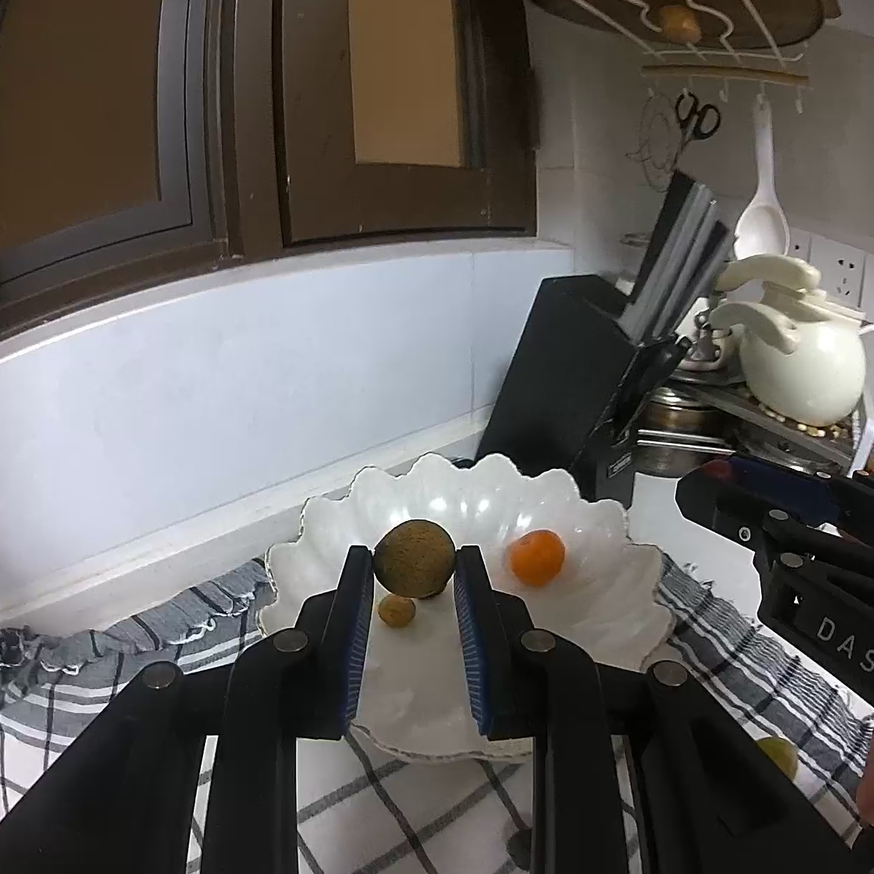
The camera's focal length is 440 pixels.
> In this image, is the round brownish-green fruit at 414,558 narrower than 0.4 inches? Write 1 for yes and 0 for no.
0
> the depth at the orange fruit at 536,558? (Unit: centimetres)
roughly 33.0 centimetres
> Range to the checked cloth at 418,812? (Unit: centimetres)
roughly 19.5 centimetres
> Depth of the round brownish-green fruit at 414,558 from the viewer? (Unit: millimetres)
roughly 115 millimetres
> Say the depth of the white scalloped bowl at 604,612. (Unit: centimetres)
roughly 29.4 centimetres
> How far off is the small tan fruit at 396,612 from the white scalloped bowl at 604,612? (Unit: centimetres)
roughly 15.7 centimetres
